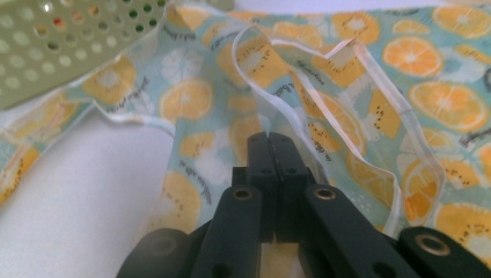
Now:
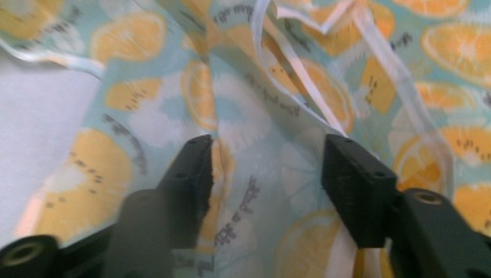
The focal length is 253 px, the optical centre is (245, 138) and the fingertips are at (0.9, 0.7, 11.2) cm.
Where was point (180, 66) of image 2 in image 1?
[226, 122]
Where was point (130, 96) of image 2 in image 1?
[194, 146]
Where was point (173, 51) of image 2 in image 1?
[220, 110]
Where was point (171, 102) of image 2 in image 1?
[223, 150]
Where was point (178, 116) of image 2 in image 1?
[229, 161]
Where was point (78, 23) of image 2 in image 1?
[146, 89]
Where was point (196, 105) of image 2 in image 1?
[241, 152]
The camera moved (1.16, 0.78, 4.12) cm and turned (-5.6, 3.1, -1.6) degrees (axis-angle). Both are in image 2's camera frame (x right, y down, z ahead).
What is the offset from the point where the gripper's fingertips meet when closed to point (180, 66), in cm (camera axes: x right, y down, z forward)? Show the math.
Match in image 1: (226, 122)
Lens distortion: small
Corrected for the turn = (226, 122) rotated by (5.6, -3.1, 1.6) degrees = (213, 96)
Shift in x = 213 - 180 = 33 px
Pixels from centre = 213 - 245 = -32 px
Depth = (focal length * move right - pixels from centre * move ahead) / shift = (253 * 1.16 - (-32) * 4.12) / 33 = (293.48 - (-131.84)) / 33 = 425.32 / 33 = 12.9 cm
Right of the camera = (x - centre x) * depth / focal length = (180 - 245) * 12.9 / 253 = -3.3 cm
Down from the camera = (y - centre y) * depth / focal length = (66 - 138) * 12.9 / 253 = -3.7 cm
Offset = (right, down, depth) - fingertips = (-3.3, -3.7, 12.9) - (0.9, 0.7, 11.2) = (-4.2, -4.4, 1.7) cm
Would the fingertips close on that exact spot? no
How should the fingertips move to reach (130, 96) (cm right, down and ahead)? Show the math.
Match in image 1: (194, 146)
Lens distortion: small
Corrected for the turn = (194, 146) rotated by (5.6, -3.1, 1.6) degrees = (180, 120)
Shift in x = 180 - 130 = 50 px
Pixels from centre = 180 - 245 = -65 px
Depth = (focal length * move right - pixels from centre * move ahead) / shift = (253 * 1.16 - (-65) * 4.12) / 50 = (293.48 - (-267.8)) / 50 = 561.28 / 50 = 11.2 cm
Right of the camera = (x - centre x) * depth / focal length = (130 - 245) * 11.2 / 253 = -5.1 cm
Down from the camera = (y - centre y) * depth / focal length = (96 - 138) * 11.2 / 253 = -1.9 cm
Offset = (right, down, depth) - fingertips = (-5.1, -1.9, 11.2) - (0.9, 0.7, 11.2) = (-6.0, -2.6, 0.0) cm
Would the fingertips close on that exact spot? no
